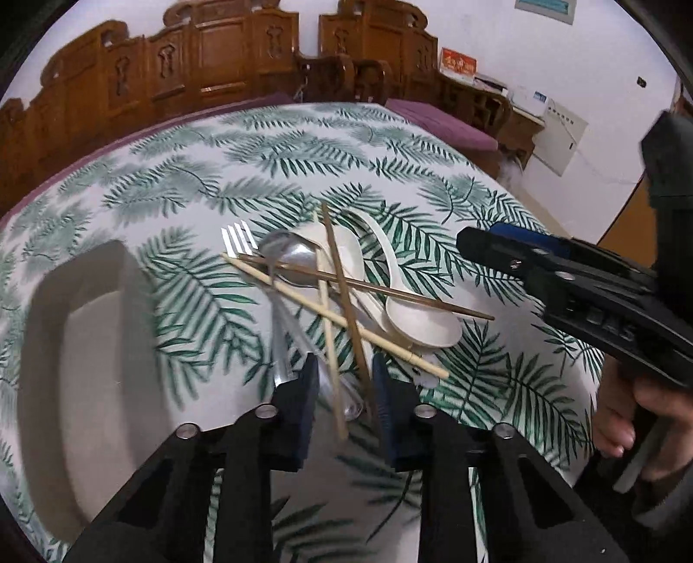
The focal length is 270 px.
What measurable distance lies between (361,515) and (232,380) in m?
0.117

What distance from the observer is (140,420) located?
96 mm

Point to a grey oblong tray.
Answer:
(93, 342)

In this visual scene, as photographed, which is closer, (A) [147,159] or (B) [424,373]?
(B) [424,373]

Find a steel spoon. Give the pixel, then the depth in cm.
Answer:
(293, 258), 20.3 cm

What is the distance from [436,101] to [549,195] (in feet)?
3.000

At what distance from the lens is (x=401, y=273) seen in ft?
0.743

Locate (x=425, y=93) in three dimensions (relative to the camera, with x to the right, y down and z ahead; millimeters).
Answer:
(449, -1135, 1140)

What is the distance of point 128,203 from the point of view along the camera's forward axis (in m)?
0.250

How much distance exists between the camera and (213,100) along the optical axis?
0.812 meters

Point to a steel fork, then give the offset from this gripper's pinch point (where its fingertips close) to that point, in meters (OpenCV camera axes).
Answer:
[237, 241], offset (-0.098, -0.084, 0.094)

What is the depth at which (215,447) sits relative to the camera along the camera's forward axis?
0.066m

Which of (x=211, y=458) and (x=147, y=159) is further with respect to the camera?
(x=147, y=159)

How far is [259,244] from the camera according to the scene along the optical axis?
222mm

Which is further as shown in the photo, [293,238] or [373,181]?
[373,181]

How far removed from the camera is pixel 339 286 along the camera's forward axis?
7.66 inches

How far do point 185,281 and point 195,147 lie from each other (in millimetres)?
307

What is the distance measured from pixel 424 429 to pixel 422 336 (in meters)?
0.095

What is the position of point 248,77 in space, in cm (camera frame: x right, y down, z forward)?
(-42.5, -94.5, 81.3)

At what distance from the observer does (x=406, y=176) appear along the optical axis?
0.335 meters
